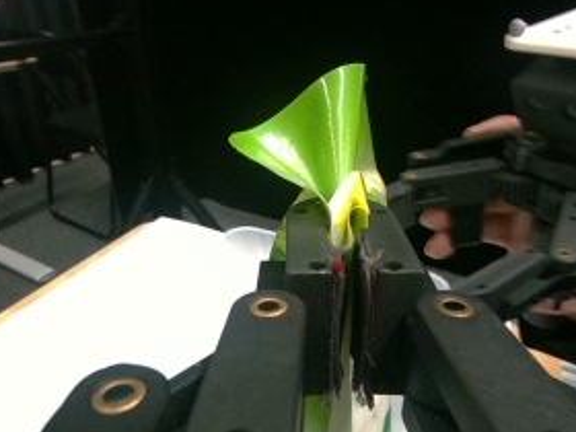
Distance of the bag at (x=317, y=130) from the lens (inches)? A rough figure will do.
5 inches

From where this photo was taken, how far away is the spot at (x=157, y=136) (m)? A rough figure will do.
1.33 meters

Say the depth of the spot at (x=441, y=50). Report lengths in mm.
938 millimeters

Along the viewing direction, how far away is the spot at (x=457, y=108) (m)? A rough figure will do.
0.96 meters

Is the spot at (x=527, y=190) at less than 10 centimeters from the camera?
no

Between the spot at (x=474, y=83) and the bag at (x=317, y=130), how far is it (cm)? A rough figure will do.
92 centimeters

